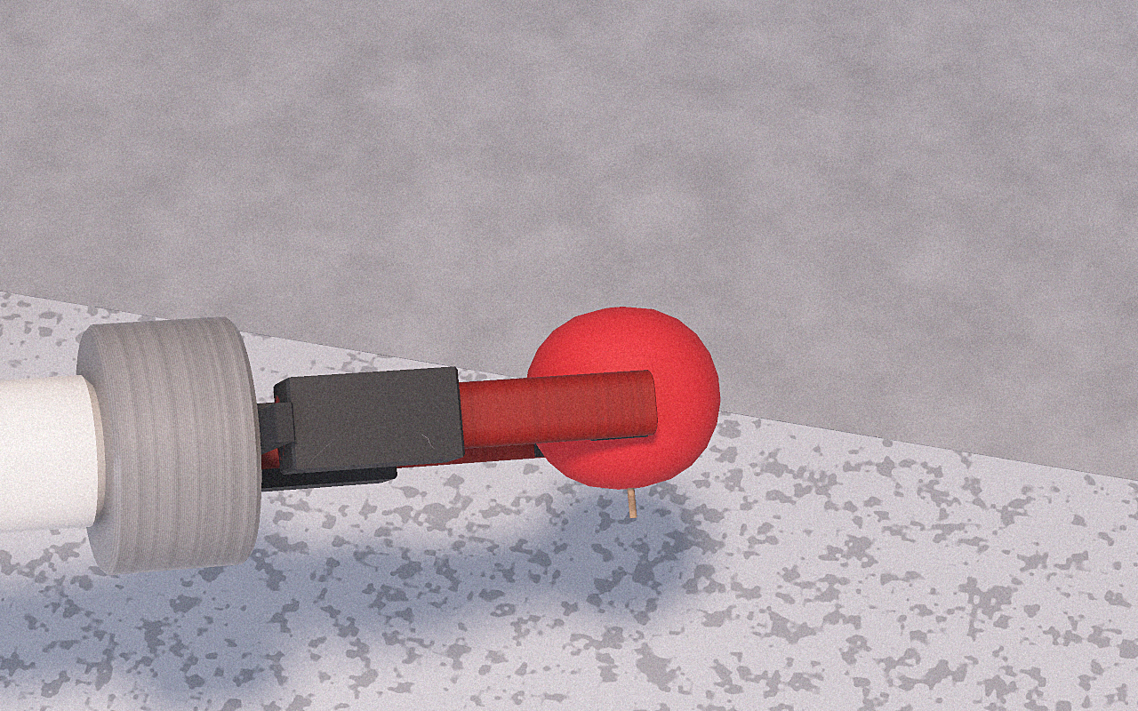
- I'd like the distance from the camera to the spot at pixel column 117, row 559.
- 1076 mm.
- For this image, determine the depth of the spot at pixel column 1044, row 469.
- 1447 mm.
- What's the distance between the spot at pixel column 948, row 431 and the spot at pixel column 595, row 485?
- 1185 mm.
- At what distance from the camera does the spot at pixel column 621, row 11 appear?
- 2585 mm.
- For my depth test, please say which of the spot at pixel column 948, row 431 and the spot at pixel column 300, row 452 is the farther object.
- The spot at pixel column 948, row 431.
- what is distance of the spot at pixel column 595, row 485 to the camera
- 1140 mm.
- Guess how far the spot at pixel column 206, row 376 is from the lens.
- 1072 mm.
